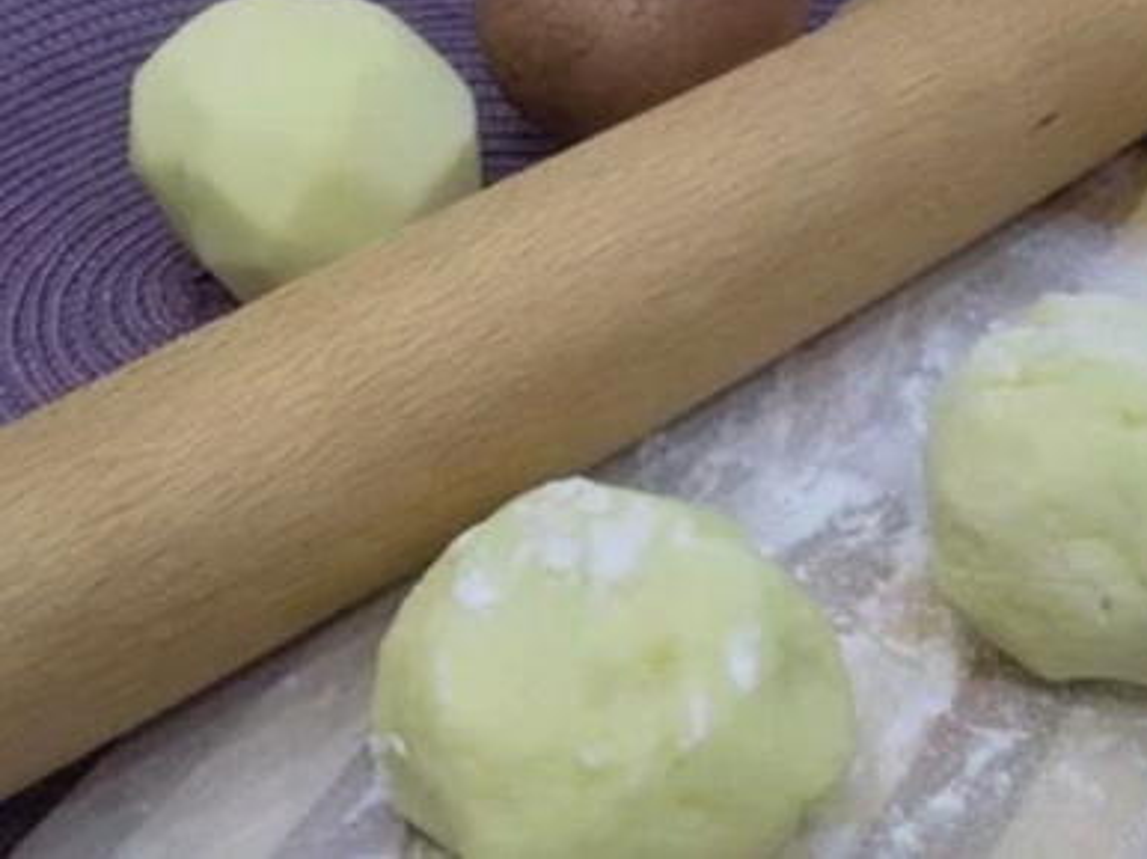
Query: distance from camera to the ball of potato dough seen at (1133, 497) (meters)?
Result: The ball of potato dough seen at (1133, 497) lies at roughly 0.475 meters from the camera.
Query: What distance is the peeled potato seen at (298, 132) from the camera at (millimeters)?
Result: The peeled potato seen at (298, 132) has a depth from the camera of 527 millimeters.
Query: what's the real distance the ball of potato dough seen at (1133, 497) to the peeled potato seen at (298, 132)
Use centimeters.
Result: The distance of the ball of potato dough seen at (1133, 497) from the peeled potato seen at (298, 132) is about 16.4 centimeters.
